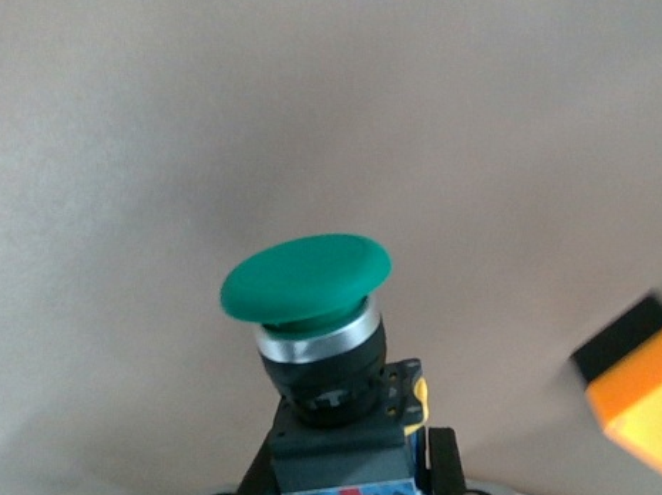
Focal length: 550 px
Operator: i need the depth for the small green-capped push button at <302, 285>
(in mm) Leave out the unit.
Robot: 124
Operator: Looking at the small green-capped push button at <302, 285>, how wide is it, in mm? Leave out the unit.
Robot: 37
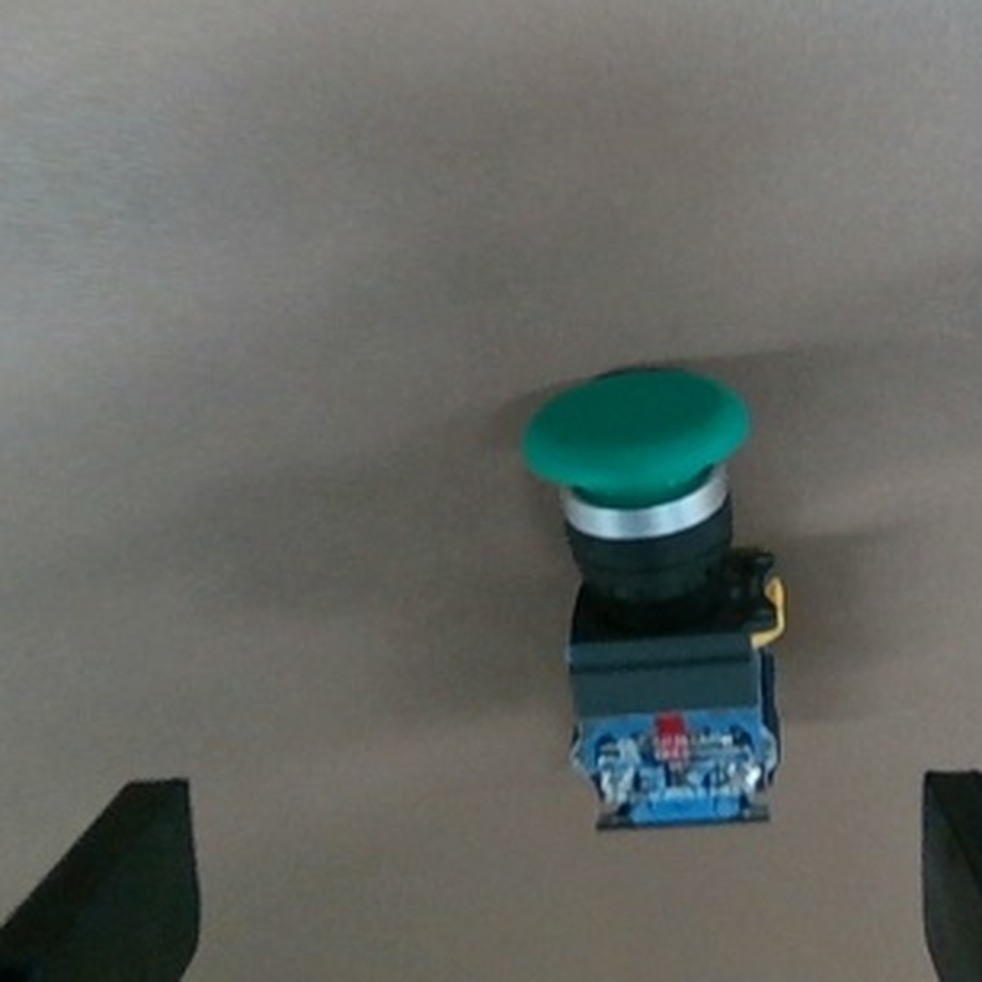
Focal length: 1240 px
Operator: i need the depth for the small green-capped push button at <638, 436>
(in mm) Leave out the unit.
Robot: 215
